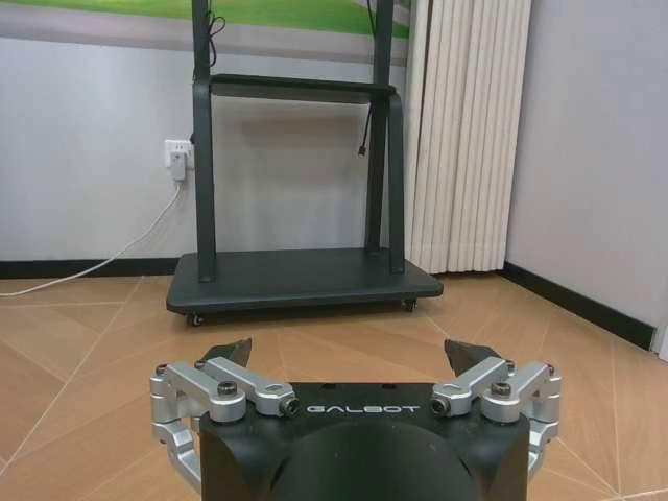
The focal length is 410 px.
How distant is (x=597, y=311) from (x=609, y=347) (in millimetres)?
141

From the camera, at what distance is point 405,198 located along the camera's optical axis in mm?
1296

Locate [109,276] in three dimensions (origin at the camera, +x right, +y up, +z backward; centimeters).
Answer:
(-70.7, -7.3, -130.5)

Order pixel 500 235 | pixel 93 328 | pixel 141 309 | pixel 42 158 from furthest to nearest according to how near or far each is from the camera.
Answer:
pixel 500 235 → pixel 42 158 → pixel 141 309 → pixel 93 328

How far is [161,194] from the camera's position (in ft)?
4.21

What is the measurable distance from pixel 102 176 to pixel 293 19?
75.3cm

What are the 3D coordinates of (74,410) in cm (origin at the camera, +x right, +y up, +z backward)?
(-41.6, -25.8, -66.2)

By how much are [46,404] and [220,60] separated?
100.9cm

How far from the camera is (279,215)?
1374mm

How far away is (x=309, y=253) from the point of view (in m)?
1.34

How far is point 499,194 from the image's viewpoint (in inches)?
52.99

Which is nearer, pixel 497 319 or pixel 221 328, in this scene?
pixel 221 328

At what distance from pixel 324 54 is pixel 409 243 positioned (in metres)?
0.66

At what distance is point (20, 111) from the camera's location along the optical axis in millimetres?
1152

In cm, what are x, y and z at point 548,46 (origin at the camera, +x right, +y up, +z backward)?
(64.8, 61.3, -119.8)

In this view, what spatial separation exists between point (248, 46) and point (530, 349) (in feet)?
3.74

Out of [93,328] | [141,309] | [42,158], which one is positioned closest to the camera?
[93,328]

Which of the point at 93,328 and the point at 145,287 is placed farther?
the point at 145,287

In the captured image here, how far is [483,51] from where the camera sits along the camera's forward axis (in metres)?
1.22

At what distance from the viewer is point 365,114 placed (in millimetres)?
1349

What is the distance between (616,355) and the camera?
914 millimetres

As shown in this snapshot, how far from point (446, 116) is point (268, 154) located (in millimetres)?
567

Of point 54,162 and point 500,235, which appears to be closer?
point 54,162
